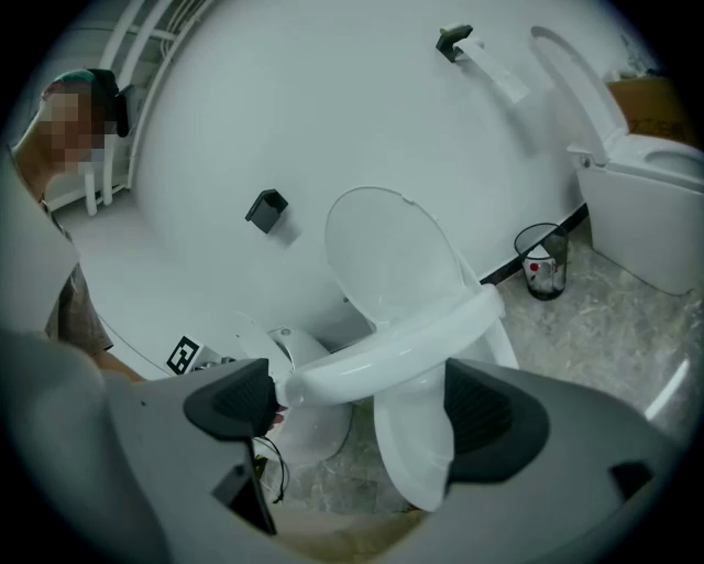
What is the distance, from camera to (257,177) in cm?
66.1

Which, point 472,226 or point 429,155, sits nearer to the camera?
point 429,155

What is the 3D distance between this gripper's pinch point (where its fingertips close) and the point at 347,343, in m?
1.12

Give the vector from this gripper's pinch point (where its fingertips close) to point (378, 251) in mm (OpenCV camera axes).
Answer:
(89, -138, 358)

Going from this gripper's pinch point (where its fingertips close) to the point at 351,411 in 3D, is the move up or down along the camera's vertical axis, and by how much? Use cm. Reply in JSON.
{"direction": "down", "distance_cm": 64.0}

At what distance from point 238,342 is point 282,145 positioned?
105.5 centimetres

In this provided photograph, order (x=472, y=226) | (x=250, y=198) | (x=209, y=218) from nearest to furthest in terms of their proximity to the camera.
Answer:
1. (x=472, y=226)
2. (x=250, y=198)
3. (x=209, y=218)

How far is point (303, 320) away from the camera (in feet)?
3.59

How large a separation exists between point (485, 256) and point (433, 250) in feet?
1.68

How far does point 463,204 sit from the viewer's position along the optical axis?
58.5cm

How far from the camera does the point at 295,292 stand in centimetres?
98.0

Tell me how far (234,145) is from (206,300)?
1.25m

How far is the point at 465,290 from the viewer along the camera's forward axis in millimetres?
397

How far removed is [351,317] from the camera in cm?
102.0

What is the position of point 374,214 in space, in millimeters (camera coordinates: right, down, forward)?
(66, -182, 428)

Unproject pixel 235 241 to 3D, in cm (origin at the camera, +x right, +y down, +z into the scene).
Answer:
(-67.8, -23.6, 86.0)

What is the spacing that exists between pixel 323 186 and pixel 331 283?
49.1 centimetres

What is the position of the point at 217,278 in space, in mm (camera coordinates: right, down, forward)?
(-984, -25, 1039)

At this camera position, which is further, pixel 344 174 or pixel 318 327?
pixel 318 327

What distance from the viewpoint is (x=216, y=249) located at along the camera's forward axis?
2.993ft

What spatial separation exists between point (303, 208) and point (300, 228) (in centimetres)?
9.8

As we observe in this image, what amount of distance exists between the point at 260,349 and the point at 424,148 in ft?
3.95

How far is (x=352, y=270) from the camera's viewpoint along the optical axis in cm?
51.1

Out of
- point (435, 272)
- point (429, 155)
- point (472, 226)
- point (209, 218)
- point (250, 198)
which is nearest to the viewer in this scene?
point (435, 272)

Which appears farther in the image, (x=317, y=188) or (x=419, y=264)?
(x=317, y=188)

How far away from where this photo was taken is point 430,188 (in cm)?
58.5

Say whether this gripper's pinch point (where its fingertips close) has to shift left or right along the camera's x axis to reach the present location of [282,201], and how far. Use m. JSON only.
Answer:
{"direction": "left", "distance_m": 0.311}
